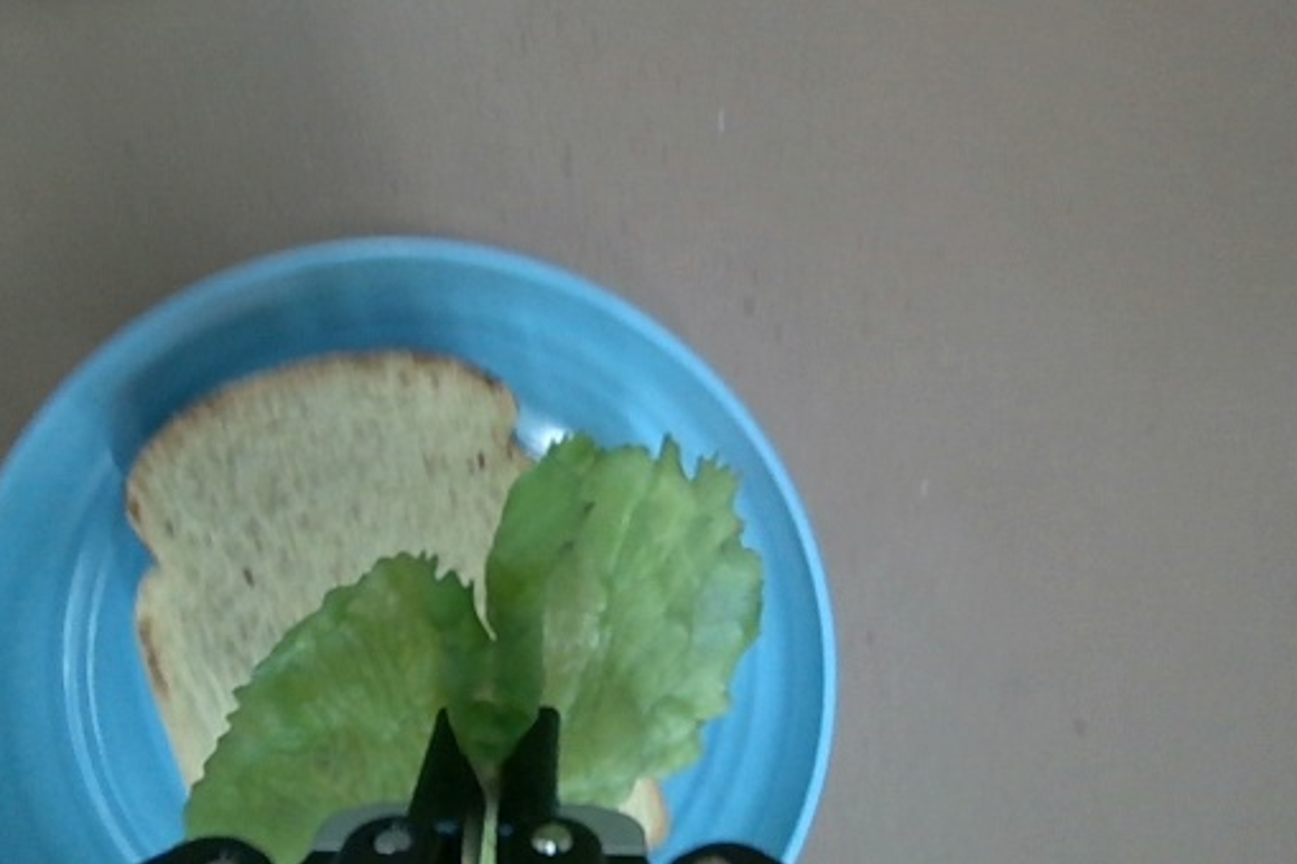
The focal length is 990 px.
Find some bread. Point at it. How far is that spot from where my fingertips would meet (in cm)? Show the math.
Where the fingertips would meet: pixel (502, 771), depth ≈ 16.4 cm
Bread: pixel (324, 465), depth ≈ 21.8 cm
Ahead = object depth − fingertip depth = 21.8 − 16.4 = 5.4 cm
Right of the fingertips ≈ -4.3 cm
Down from the fingertips ≈ -4.8 cm
Total distance = √(ahead² + right² + down²) = √(5.4² + (-4.3)² + (-4.8)²) = 8.4 cm
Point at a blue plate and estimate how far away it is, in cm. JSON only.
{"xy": [64, 778], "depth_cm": 22.0}
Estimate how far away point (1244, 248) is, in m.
0.27
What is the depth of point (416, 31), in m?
0.25
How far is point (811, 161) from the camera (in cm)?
25.5
